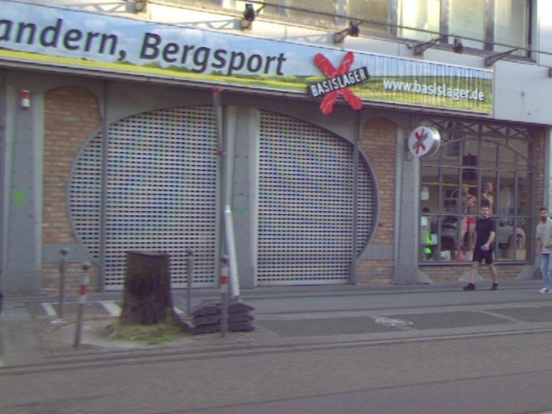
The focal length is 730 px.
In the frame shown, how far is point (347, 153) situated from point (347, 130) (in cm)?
50

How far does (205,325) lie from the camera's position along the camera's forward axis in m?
9.46

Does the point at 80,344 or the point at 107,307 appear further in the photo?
the point at 107,307

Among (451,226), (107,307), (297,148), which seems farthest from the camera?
(451,226)

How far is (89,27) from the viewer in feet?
42.2

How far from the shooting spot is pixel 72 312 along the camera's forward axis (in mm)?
10305

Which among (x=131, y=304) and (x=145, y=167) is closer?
(x=131, y=304)

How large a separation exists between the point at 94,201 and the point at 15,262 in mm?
3626

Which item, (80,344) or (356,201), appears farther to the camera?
(356,201)

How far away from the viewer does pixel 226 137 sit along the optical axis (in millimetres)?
14254

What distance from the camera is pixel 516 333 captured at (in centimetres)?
914

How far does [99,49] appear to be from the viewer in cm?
1290

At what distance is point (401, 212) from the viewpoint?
15.6 metres

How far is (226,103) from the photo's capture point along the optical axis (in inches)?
561

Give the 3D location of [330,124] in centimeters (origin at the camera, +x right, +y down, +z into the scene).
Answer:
(115, -164, 1507)

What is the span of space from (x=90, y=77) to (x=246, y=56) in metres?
2.73

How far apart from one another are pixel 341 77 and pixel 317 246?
4.76 metres

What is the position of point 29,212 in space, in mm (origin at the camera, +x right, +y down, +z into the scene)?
(-4050, 92, 13081)

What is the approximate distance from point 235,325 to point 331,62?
22.0ft

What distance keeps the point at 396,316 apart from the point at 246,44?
5997 mm

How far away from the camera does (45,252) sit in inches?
521

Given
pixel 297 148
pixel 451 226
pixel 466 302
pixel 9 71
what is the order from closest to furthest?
pixel 466 302 < pixel 9 71 < pixel 297 148 < pixel 451 226

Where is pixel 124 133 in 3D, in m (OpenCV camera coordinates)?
(-2.66, -1.28, 13.79)
